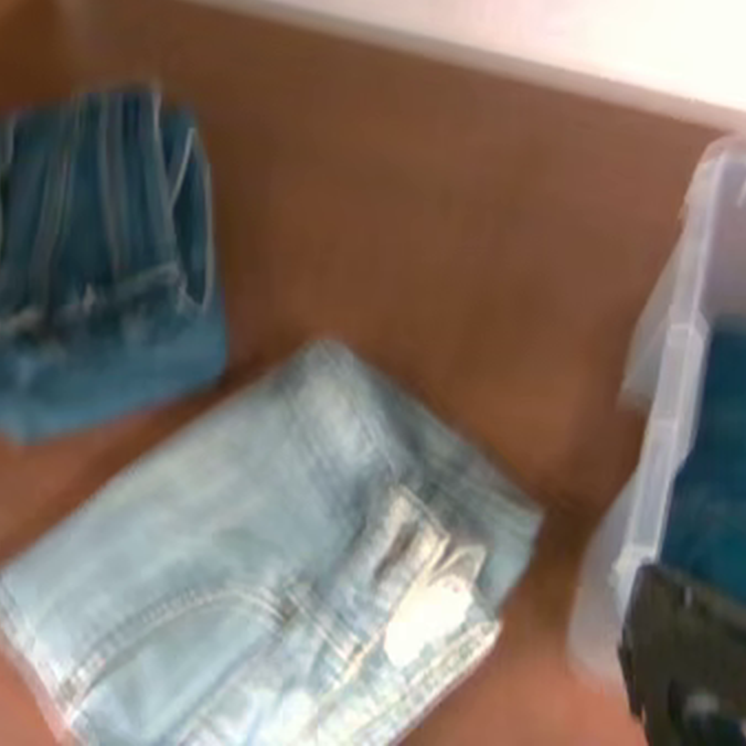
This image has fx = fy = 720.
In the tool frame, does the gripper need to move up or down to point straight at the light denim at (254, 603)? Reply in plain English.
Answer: To aim directly at the light denim at (254, 603), the end effector must shift, in its own frame, down.
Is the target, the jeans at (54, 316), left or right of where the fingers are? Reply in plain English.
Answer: Measured against the claw, the jeans at (54, 316) lies left.
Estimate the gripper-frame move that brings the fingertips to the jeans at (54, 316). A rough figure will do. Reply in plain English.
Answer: In the end effector's own frame, reaching the jeans at (54, 316) takes a move of 13 cm to the left, 9 cm down and 31 cm forward.
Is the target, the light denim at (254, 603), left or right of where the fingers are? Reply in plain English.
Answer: Measured against the claw, the light denim at (254, 603) lies left.
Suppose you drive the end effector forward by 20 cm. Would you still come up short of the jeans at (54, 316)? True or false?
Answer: true
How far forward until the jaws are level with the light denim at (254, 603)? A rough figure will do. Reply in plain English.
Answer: The approach depth from the fingertips to the light denim at (254, 603) is about 19 cm.
